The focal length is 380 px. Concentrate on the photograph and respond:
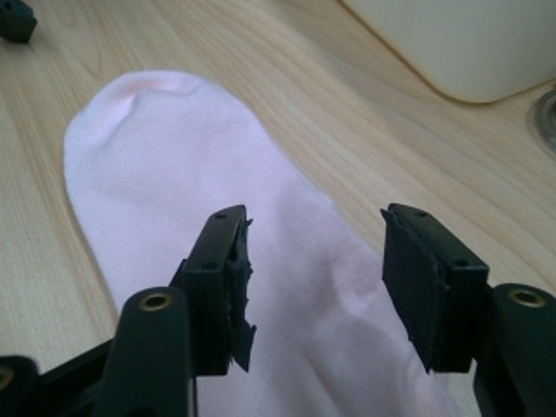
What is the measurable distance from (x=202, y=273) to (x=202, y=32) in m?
0.19

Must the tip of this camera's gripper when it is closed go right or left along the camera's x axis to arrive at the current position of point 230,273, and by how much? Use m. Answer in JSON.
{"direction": "left", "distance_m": 0.020}

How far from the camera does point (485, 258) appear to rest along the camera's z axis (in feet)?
0.47

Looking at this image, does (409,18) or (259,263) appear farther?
(409,18)

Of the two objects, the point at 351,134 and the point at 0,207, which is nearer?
the point at 0,207

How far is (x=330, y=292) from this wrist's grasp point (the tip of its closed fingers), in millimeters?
31

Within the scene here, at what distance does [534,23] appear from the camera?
148mm

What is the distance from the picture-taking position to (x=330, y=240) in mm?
142

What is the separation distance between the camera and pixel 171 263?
13.5 centimetres

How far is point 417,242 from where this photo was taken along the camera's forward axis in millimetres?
76

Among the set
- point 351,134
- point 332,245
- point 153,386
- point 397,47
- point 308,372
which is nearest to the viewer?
point 153,386

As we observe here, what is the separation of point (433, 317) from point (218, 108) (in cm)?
13.5

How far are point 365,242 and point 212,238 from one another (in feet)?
0.26

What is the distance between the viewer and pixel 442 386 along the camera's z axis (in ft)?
0.33

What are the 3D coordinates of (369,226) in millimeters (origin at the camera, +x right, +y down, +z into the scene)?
(36, 7, 148)

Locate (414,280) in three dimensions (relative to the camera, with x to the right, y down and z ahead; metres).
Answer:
(0.028, 0.015, 0.077)

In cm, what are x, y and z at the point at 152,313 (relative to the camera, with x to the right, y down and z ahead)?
(-2.0, 1.7, 6.1)

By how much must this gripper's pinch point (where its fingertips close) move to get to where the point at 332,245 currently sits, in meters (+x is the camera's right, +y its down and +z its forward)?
(0.010, 0.007, 0.029)

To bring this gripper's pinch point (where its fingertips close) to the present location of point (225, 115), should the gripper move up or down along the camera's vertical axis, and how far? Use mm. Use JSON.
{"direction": "up", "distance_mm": 49}

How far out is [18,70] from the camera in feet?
0.62

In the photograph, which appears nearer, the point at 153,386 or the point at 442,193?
the point at 153,386

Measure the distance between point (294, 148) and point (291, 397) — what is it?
0.331 feet

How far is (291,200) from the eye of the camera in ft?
0.50

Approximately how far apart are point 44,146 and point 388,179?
0.15 metres

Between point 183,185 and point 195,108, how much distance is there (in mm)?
40

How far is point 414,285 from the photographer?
0.253 ft

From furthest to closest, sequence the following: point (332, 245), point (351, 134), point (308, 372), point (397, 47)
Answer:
point (397, 47) → point (351, 134) → point (332, 245) → point (308, 372)
